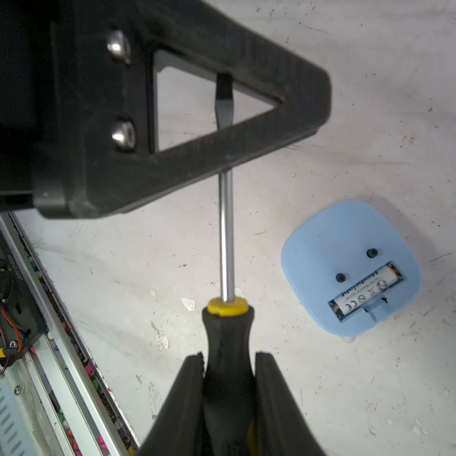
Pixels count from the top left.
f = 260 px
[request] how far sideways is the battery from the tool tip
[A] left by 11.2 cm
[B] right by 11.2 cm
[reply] [B]
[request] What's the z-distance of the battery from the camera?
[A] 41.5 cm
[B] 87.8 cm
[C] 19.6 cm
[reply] [C]
